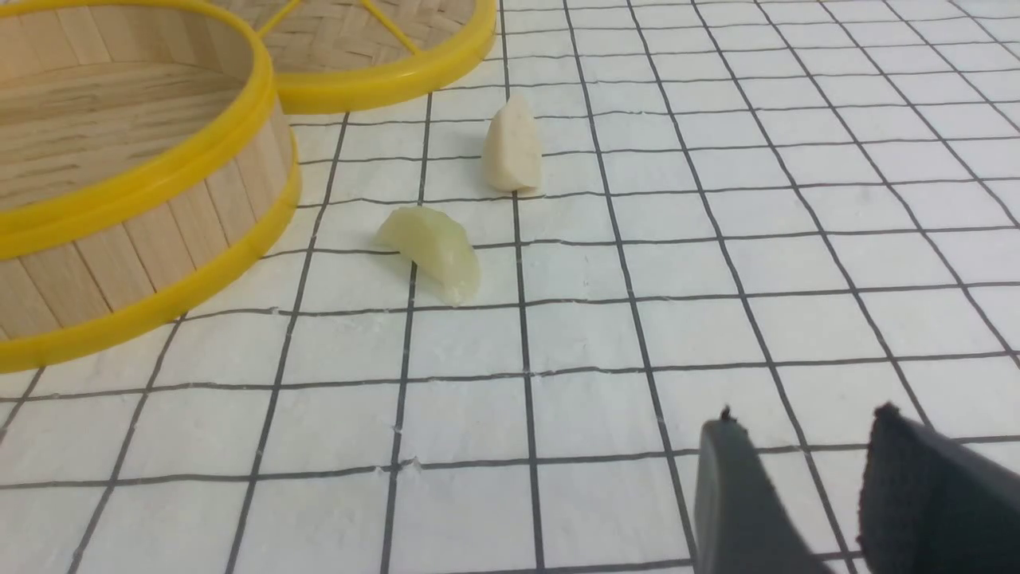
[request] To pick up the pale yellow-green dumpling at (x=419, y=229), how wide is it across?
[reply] 0.027 m or so.
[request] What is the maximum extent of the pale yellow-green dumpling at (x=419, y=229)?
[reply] Best guess, 0.051 m.
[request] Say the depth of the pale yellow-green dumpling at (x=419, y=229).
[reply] That's 0.321 m.
